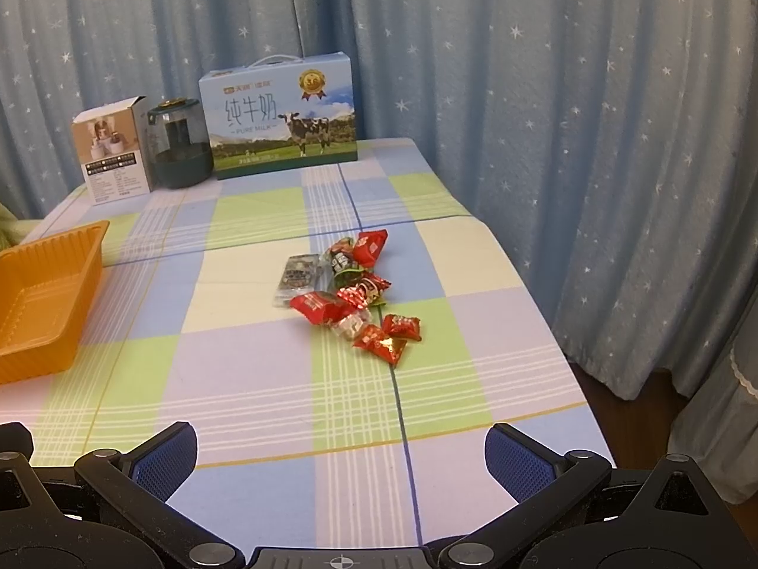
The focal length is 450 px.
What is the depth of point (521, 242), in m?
1.046
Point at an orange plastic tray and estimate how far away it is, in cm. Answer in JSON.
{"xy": [18, 326], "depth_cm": 50.5}
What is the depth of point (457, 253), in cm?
54.6
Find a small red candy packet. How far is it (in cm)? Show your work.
Position in the image: (399, 326)
Opposite edges: (381, 324), (419, 329)
Apparent size = sqrt((419 - 381)**2 + (329 - 324)**2) = 38 px
True size ~ 3.8 cm
Depth = focal length * true size / apparent size = 450 * 3.8 / 38 = 45.0 cm
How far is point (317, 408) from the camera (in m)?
0.381
